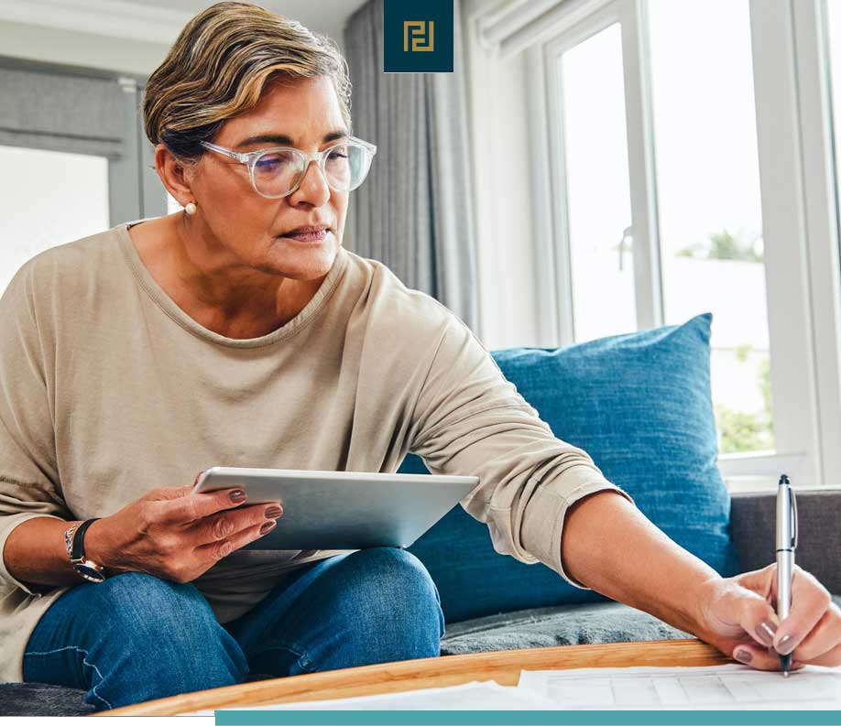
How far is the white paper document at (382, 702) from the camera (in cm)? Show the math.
Opposite edges: (245, 708), (551, 708)
Physical span ≈ 18.0 cm
Span in pixels = 551 - 245 = 306 px
Focal length ≈ 1010 px
Distance = focal length * physical span / span in pixels = 1010 * 18.0 / 306 = 59.4 cm
